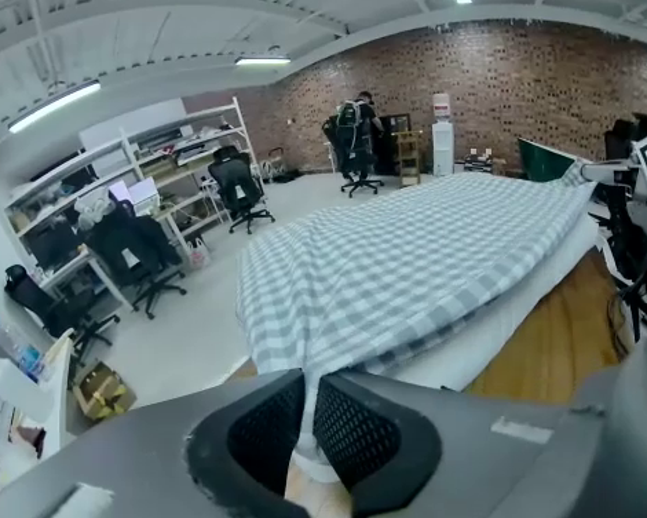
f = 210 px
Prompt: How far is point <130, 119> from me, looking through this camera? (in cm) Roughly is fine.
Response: 311

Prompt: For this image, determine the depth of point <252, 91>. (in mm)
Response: 4337

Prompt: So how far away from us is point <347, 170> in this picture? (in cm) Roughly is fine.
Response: 293

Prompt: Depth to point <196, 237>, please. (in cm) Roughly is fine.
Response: 210

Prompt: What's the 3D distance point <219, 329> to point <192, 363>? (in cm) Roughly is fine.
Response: 30

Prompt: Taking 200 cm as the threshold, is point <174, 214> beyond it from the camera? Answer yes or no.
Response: Yes

